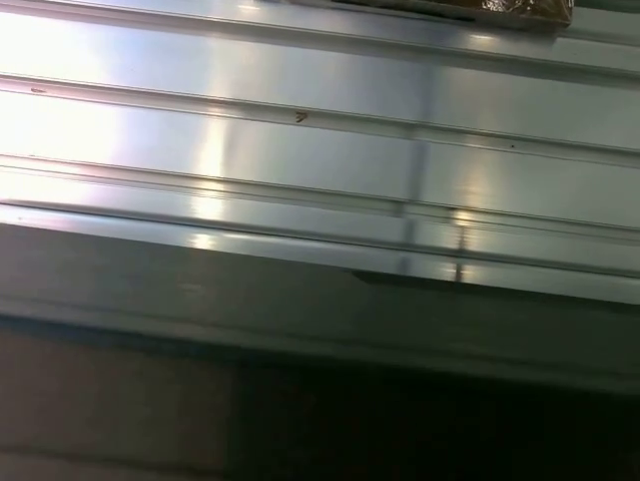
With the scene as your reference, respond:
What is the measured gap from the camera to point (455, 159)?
0.209 meters

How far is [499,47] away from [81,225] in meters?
0.237

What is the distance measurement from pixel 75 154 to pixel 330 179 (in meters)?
0.132

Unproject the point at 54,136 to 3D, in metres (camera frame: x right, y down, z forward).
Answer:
(-0.136, -0.053, 0.201)

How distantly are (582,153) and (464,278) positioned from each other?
92 millimetres

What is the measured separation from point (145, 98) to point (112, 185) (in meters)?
0.048

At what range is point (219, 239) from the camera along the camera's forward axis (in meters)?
0.207

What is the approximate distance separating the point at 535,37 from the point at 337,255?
6.00 inches

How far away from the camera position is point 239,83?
0.665 feet

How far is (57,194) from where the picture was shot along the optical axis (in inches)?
7.98

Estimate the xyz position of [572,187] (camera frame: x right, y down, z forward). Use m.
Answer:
(0.134, -0.028, 0.210)

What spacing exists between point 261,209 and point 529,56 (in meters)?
0.159

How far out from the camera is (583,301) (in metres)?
0.209

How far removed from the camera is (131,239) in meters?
0.213

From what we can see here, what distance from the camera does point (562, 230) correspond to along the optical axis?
0.211 meters

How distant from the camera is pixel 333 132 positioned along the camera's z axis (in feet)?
0.680

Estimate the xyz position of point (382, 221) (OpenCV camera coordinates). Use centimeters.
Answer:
(3.3, -1.0, 21.0)

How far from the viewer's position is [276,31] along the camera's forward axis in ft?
0.664
